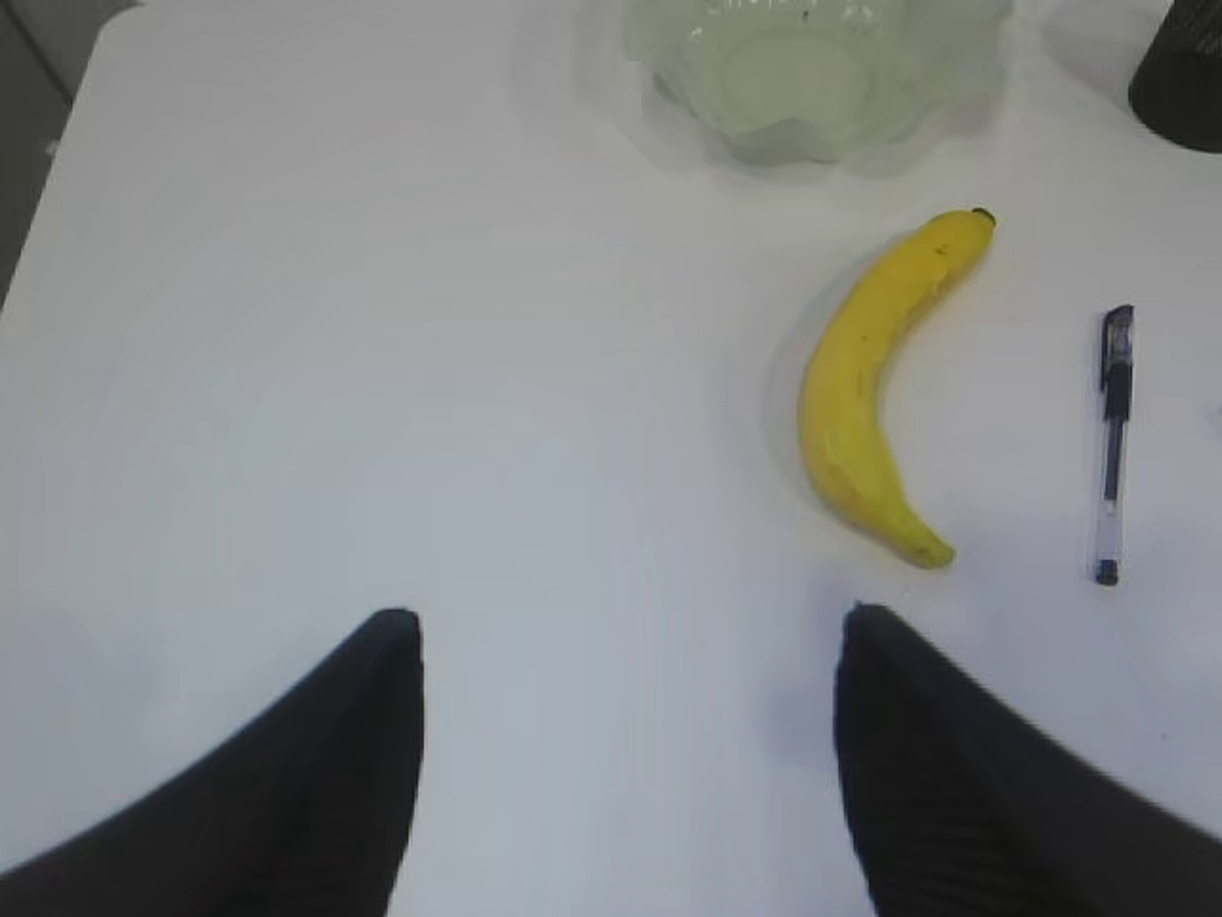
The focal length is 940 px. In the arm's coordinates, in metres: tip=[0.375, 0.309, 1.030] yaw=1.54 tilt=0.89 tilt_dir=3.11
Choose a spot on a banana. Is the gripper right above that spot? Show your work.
Banana: pixel (850, 463)
Going straight down, the gripper lands at: (615, 876)
Error right in the picture ≈ 0.098 m
Error up in the picture ≈ 0.157 m
Picture right, in the arm's axes = (cos(yaw), sin(yaw)) = (cos(1.54), sin(1.54)) = (0.031, 1.000)
Picture up, in the arm's axes = (-sin(yaw), cos(yaw)) = (-1.000, 0.031)
Move = error right × picture right + error up × picture up = 0.098 × (0.031, 1.000) + 0.157 × (-1.000, 0.031) = (-0.154, 0.103) m
New position = tip + move = (0.375, 0.309) + (-0.154, 0.103) = (0.221, 0.412) m
Distance to move = √((-0.154)² + 0.103²) = 0.185 m
Lined up (within 0.02 m)? 0.185 ≥ 0.02, so no
